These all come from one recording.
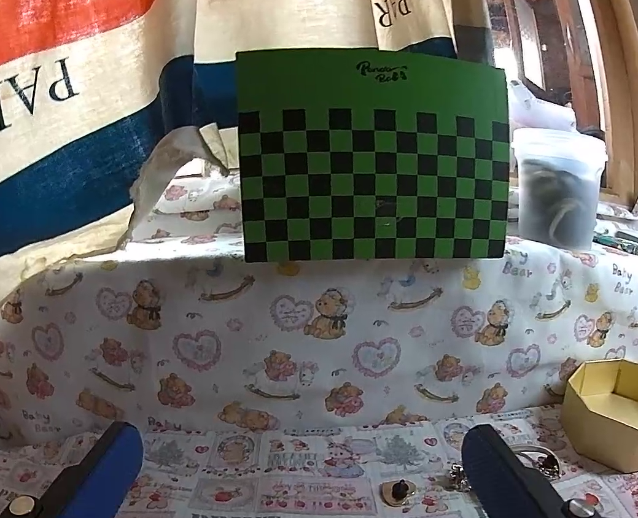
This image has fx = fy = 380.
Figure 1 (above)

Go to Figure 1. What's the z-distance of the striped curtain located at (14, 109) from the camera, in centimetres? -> 17.5
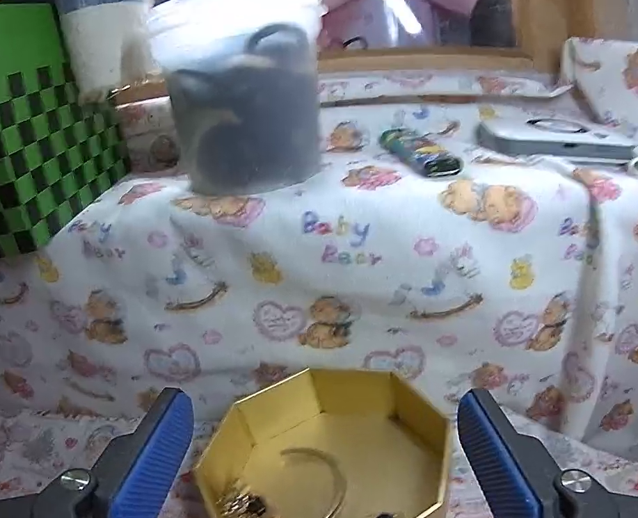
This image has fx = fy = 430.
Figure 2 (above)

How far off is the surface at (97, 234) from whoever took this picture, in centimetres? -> 20.5
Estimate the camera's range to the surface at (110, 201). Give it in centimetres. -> 23.3
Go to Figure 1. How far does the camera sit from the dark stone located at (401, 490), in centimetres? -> 20.1
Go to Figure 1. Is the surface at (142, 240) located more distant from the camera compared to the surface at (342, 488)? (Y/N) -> Y
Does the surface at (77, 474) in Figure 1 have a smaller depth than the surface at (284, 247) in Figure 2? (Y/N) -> Y
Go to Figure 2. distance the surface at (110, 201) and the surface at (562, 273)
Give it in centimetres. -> 26.3
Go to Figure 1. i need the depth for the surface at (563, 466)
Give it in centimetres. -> 20.6
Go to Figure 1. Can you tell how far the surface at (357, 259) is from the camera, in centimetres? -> 23.2
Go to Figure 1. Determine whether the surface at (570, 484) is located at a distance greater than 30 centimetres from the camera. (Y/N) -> N
